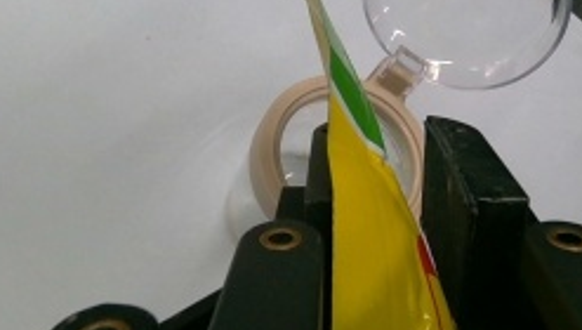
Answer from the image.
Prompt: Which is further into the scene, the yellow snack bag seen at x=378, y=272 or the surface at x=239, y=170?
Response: The surface at x=239, y=170

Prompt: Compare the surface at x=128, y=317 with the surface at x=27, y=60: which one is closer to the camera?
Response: The surface at x=128, y=317

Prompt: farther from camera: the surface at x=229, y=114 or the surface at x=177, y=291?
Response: The surface at x=229, y=114

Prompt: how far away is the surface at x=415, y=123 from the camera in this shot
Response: 23.0 centimeters

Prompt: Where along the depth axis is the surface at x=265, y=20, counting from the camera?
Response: 34.0 centimeters

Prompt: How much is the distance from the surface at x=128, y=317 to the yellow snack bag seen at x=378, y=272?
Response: 3.6 centimeters

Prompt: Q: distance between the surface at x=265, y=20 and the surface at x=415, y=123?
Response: 15.3 centimeters

